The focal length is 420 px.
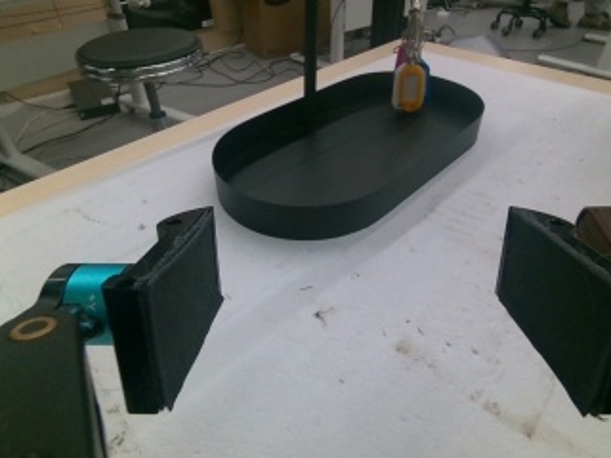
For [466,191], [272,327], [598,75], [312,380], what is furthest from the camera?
[598,75]

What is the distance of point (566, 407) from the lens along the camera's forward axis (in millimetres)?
195

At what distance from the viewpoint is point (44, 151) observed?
1718mm

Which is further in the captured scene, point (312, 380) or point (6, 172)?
point (6, 172)

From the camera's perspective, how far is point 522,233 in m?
0.096

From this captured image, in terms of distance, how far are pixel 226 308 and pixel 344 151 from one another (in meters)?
0.203

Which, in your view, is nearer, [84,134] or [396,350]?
[396,350]

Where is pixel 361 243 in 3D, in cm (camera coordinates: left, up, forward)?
(-4.0, -1.0, 29.1)

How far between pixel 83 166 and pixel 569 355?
1.366ft

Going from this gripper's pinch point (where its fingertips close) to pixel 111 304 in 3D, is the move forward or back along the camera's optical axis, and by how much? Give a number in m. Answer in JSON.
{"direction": "back", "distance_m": 0.042}

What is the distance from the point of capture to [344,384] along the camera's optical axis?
0.209m

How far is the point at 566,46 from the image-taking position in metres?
2.698

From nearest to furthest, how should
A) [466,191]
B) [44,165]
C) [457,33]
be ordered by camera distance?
[466,191] < [44,165] < [457,33]

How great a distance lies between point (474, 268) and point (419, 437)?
0.123m

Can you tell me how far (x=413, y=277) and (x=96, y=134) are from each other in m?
1.893

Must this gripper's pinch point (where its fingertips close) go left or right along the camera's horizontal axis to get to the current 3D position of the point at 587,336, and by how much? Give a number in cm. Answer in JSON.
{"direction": "right", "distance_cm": 3.7}

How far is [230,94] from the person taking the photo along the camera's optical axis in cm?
212.5

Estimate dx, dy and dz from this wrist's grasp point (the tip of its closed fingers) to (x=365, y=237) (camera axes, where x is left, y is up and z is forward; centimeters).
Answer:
(-2.9, 0.1, 18.3)

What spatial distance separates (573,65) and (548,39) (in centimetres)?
59.6

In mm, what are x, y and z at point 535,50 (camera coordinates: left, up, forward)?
(-1513, 1173, 2641)

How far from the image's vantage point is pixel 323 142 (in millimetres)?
404

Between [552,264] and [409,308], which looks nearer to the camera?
[552,264]

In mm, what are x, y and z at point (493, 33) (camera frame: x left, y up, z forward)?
(-1372, 1426, 2944)

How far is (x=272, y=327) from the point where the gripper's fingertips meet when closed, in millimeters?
138

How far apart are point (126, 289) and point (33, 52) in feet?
6.008

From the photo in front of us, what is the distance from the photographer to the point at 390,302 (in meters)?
0.249

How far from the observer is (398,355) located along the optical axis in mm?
220
